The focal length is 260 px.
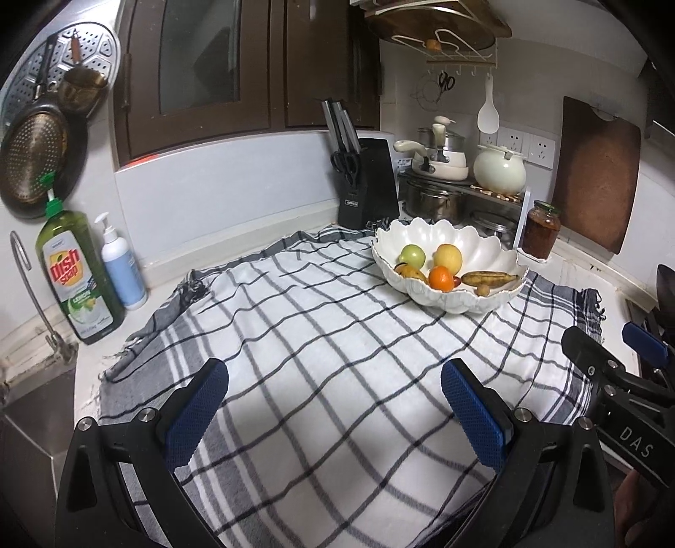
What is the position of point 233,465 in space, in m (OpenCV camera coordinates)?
(-0.096, 0.170, 0.190)

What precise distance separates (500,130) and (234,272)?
83.8cm

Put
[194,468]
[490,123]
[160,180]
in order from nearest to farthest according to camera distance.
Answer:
1. [194,468]
2. [160,180]
3. [490,123]

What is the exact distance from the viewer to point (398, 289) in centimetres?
38.5

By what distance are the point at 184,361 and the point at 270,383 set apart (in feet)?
0.417

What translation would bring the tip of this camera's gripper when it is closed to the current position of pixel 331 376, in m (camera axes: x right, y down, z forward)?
(-0.003, 0.069, 0.155)

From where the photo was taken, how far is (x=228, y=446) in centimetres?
20.6

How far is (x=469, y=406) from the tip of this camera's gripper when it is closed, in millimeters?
73

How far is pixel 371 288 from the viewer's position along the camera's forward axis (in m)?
0.434

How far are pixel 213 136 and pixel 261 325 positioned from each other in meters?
0.432

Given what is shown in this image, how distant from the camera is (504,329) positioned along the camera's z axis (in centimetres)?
33.5

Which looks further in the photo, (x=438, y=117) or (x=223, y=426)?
(x=438, y=117)

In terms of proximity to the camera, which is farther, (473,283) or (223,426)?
(473,283)

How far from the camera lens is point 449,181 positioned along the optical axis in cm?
63.1

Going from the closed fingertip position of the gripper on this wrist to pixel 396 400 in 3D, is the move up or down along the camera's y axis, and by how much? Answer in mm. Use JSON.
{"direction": "down", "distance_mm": 88}

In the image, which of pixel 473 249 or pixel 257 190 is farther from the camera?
pixel 257 190

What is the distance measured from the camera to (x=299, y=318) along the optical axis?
0.371 metres

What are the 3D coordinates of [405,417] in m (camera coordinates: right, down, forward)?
(0.073, 0.136, 0.238)

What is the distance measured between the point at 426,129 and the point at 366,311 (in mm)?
571

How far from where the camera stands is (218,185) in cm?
46.7

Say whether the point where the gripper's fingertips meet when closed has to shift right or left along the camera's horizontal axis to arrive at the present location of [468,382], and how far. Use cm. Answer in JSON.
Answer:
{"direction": "right", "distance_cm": 5.0}

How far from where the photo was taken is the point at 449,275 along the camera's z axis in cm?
38.2

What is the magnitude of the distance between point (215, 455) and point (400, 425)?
188 millimetres

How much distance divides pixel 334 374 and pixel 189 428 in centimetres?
23.4

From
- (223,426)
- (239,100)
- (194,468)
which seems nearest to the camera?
(194,468)

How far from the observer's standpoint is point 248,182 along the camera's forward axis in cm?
50.8

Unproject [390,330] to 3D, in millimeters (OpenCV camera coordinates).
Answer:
(77, 61, 349)
